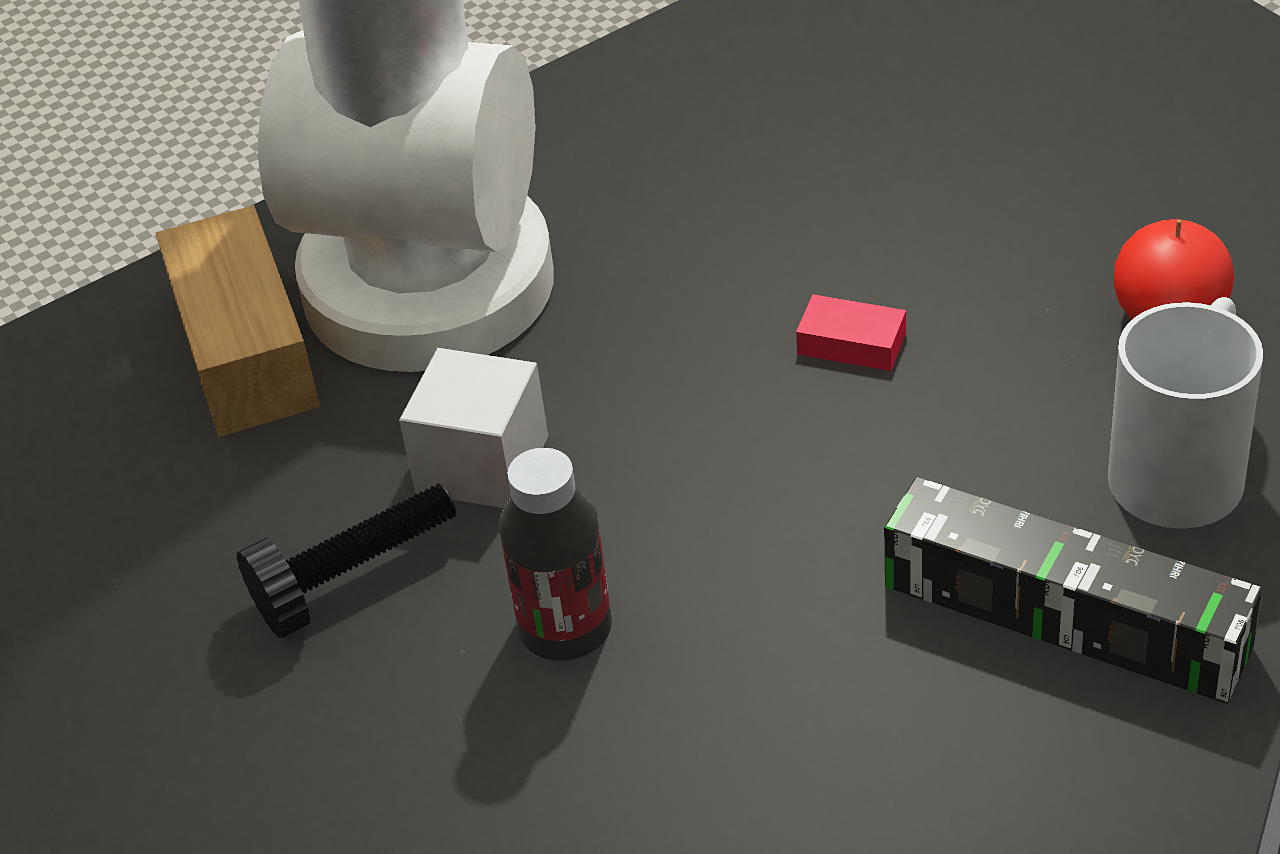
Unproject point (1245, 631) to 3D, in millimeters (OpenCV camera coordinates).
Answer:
(276, 93, 1058)

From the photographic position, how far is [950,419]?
1.22m

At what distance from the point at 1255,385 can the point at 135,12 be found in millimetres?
2155

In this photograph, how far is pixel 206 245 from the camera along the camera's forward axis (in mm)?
1299

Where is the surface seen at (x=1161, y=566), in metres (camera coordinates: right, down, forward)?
(0.243, 0.065, 1.080)

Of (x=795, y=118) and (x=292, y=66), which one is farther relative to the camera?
(x=795, y=118)

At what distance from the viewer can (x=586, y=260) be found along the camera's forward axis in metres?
1.34

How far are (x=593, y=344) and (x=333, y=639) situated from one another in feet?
0.79

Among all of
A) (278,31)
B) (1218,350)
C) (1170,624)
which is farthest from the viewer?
(278,31)

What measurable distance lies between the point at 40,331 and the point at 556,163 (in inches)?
12.62

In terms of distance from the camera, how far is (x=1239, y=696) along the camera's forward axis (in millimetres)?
1078

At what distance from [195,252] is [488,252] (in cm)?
16.4

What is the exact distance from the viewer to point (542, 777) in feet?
3.54

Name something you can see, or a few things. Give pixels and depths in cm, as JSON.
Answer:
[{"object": "bottle", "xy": [554, 558], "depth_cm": 107.6}, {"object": "block", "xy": [238, 321], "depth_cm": 125.1}]

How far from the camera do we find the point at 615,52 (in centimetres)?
148.4

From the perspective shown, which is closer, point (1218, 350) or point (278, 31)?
point (1218, 350)

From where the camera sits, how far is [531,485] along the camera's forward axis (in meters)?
1.06

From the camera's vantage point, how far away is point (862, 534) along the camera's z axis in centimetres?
117.0
